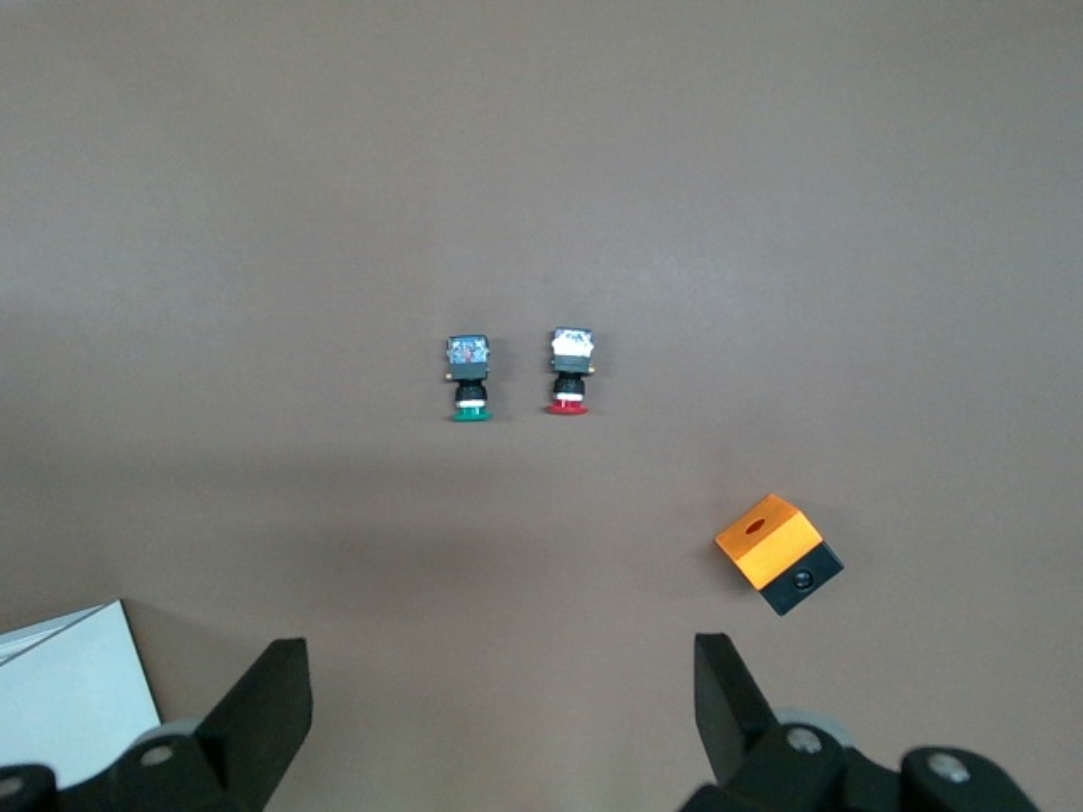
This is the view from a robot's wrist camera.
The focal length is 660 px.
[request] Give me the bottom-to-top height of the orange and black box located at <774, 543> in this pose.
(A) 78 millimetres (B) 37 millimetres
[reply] A
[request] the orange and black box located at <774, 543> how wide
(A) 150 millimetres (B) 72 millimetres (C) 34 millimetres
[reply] B
